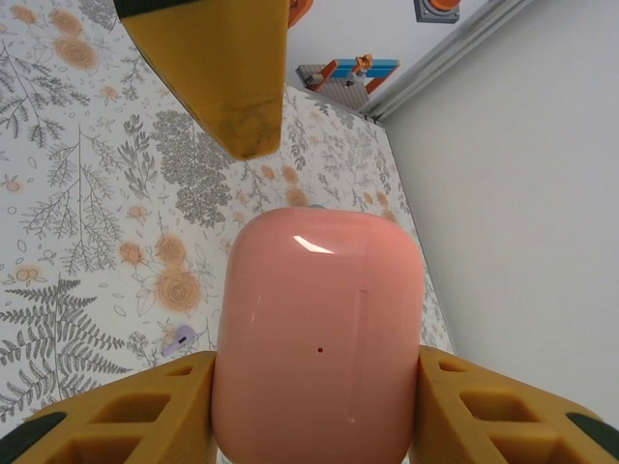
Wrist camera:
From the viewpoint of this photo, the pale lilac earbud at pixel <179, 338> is 35.2 centimetres away.
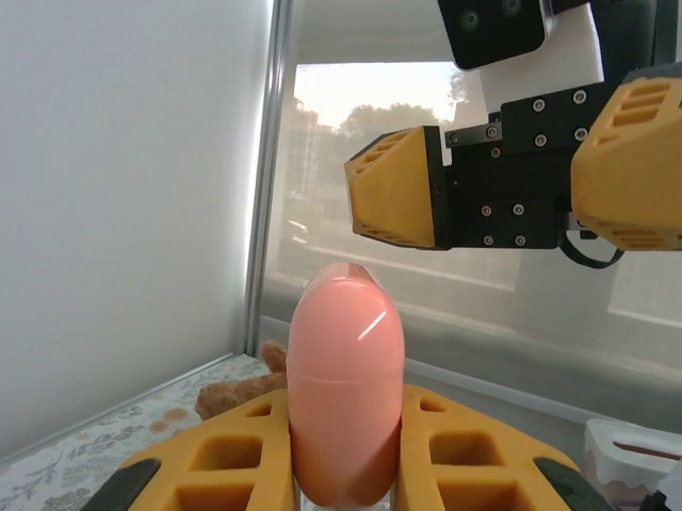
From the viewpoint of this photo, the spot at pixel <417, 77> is 83.1 centimetres away.
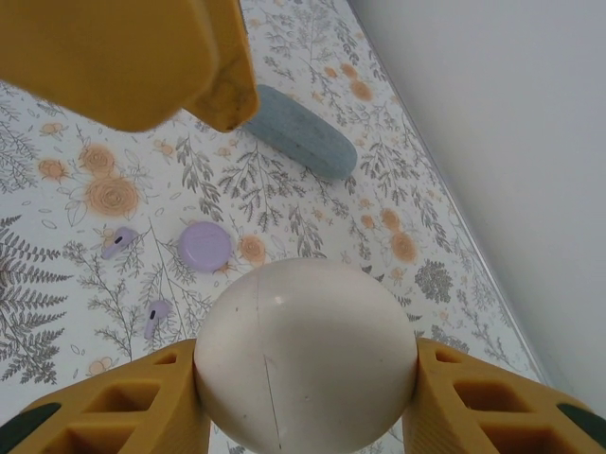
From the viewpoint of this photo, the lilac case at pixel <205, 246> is 35.0 centimetres away.
